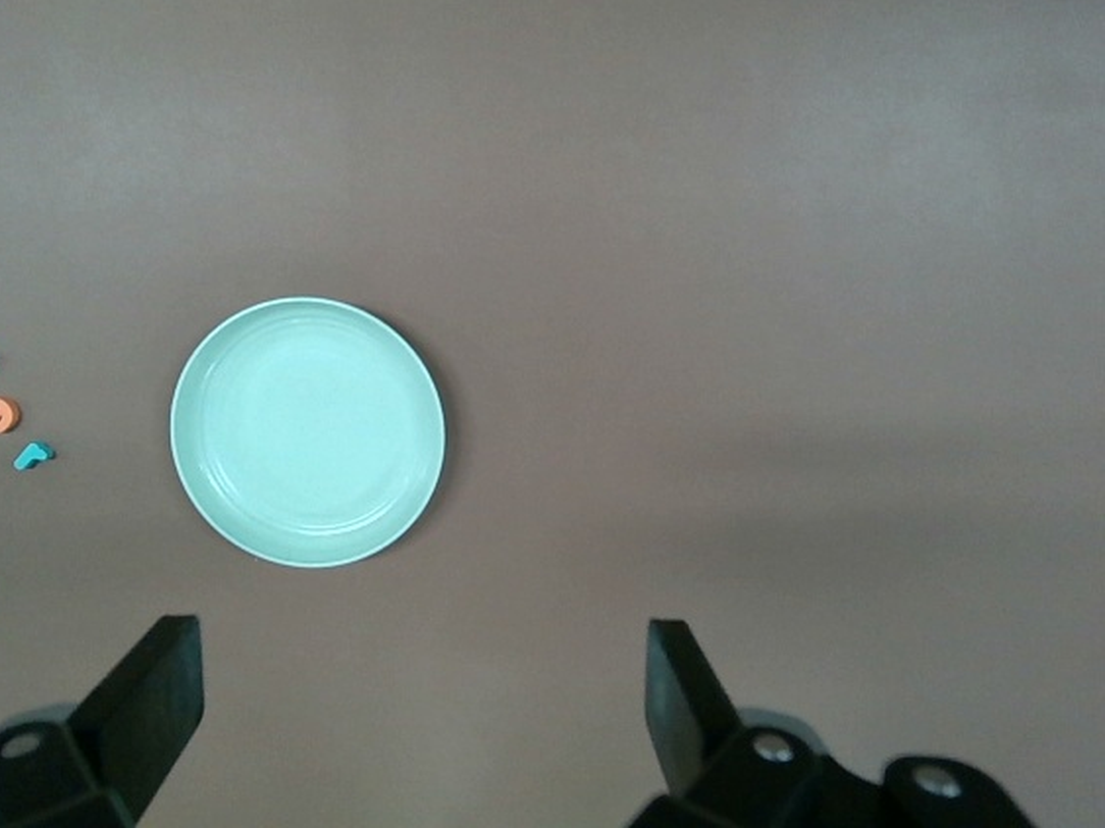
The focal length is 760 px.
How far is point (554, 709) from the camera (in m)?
0.596
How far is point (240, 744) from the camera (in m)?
0.607
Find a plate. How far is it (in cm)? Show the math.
Pixel: (309, 430)
Endpoints: (171, 432), (444, 432)
Apparent span = 444 - 171 = 273 px
Actual span: about 19.8 cm
Depth = focal length * actual span / apparent span = 760 * 19.8 / 273 = 55.1 cm
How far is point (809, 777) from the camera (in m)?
0.098
